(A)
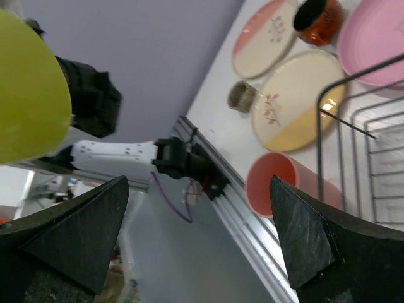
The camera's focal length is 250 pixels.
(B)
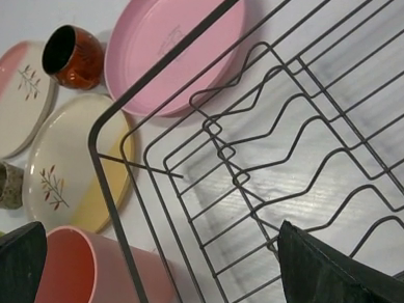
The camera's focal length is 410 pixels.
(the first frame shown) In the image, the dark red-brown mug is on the right.
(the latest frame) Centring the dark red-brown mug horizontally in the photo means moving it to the right.
